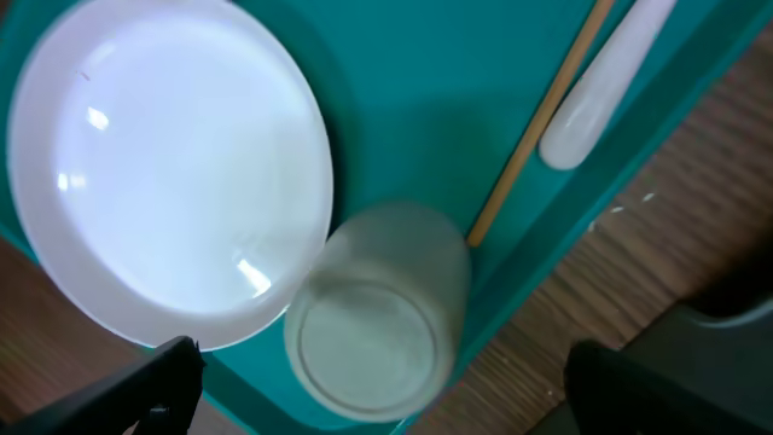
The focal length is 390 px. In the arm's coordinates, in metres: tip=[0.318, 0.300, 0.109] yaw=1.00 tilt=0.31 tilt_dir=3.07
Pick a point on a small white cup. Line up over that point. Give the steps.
Small white cup: pixel (375, 319)
Where the gripper would land: (395, 316)
Gap right in the picture ≈ -0.006 m
Gap up in the picture ≈ -0.002 m
Picture right, in the arm's axes = (cos(yaw), sin(yaw)) = (cos(1.00), sin(1.00)) = (0.540, 0.841)
Picture up, in the arm's axes = (-sin(yaw), cos(yaw)) = (-0.841, 0.540)
Move = gap right × picture right + gap up × picture up = -0.006 × (0.540, 0.841) + (-0.002) × (-0.841, 0.540) = (-0.002, -0.006) m
New position = tip + move = (0.318, 0.300) + (-0.002, -0.006) = (0.316, 0.294) m
Distance to move = √((-0.002)² + (-0.006)²) = 0.006 m
Already lined up (within 0.02 m)? 0.006 < 0.02, so yes
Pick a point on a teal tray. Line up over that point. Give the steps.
Teal tray: pixel (459, 97)
Where the gripper would land: (395, 316)
Gap right in the picture ≈ 0.020 m
Gap up in the picture ≈ 0.077 m
Picture right, in the arm's axes = (cos(yaw), sin(yaw)) = (cos(1.00), sin(1.00)) = (0.540, 0.841)
Picture up, in the arm's axes = (-sin(yaw), cos(yaw)) = (-0.841, 0.540)
Move = gap right × picture right + gap up × picture up = 0.020 × (0.540, 0.841) + 0.077 × (-0.841, 0.540) = (-0.054, 0.058) m
New position = tip + move = (0.318, 0.300) + (-0.054, 0.058) = (0.264, 0.358) m
Distance to move = √((-0.054)² + 0.058²) = 0.079 m
Already lined up (within 0.02 m)? 0.079 ≥ 0.02, so no
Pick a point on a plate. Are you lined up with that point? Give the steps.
Plate: pixel (169, 169)
Where the gripper would land: (395, 316)
Gap right in the picture ≈ -0.141 m
Gap up in the picture ≈ 0.039 m
Picture right, in the arm's axes = (cos(yaw), sin(yaw)) = (cos(1.00), sin(1.00)) = (0.540, 0.841)
Picture up, in the arm's axes = (-sin(yaw), cos(yaw)) = (-0.841, 0.540)
Move = gap right × picture right + gap up × picture up = -0.141 × (0.540, 0.841) + 0.039 × (-0.841, 0.540) = (-0.109, -0.098) m
New position = tip + move = (0.318, 0.300) + (-0.109, -0.098) = (0.209, 0.202) m
Distance to move = √((-0.109)² + (-0.098)²) = 0.147 m
Lined up (within 0.02 m)? 0.147 ≥ 0.02, so no
